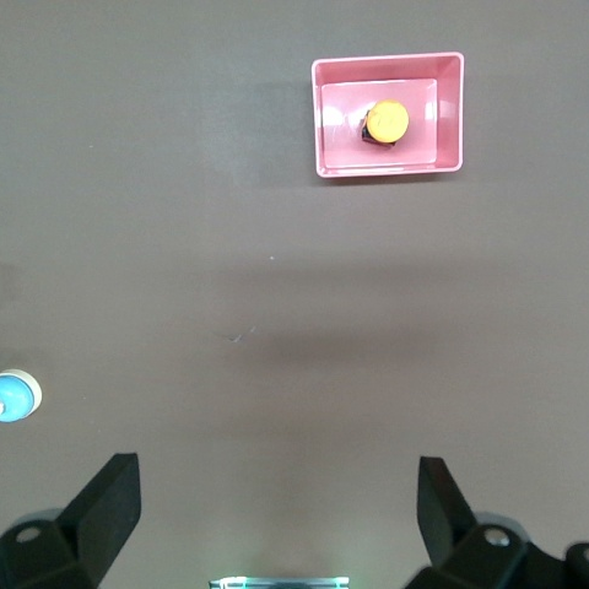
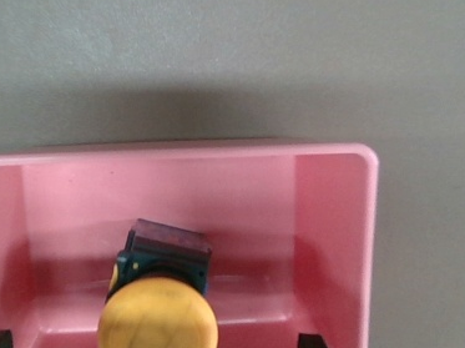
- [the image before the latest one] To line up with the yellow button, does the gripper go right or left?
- right
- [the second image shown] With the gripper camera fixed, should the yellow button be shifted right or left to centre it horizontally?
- right
